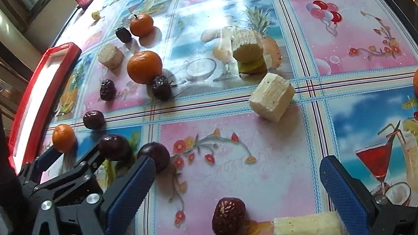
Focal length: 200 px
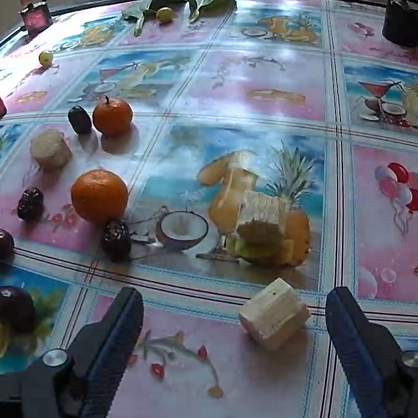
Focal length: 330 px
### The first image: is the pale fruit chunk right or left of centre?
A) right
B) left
A) right

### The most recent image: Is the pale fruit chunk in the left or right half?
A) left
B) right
B) right

